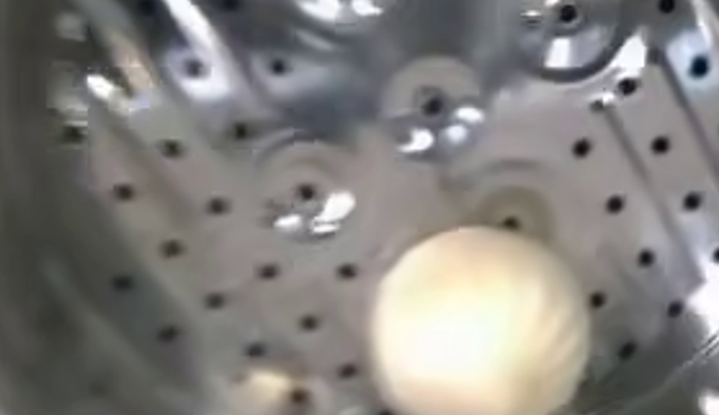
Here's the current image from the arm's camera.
Which is farther away in this picture, the spot at (297, 385) or the spot at (39, 411)?
(1) the spot at (297, 385) (2) the spot at (39, 411)

(1)

distance from camera to the spot at (663, 387)?
(1) 60.2 cm (2) 31.5 cm

(2)

Is the spot at (313, 341) nearer than 16 cm to the camera or not?
(1) No (2) Yes

(1)

Tell me the distance from the viewpoint to the spot at (591, 256).
(1) 57.7 cm (2) 30.3 cm

(2)

how far the spot at (663, 387) from the spot at (297, 385)
(1) 8.2 cm (2) 13.6 cm

(2)

Range to the spot at (21, 248)?
(1) 27.8 cm (2) 14.5 cm

(1)

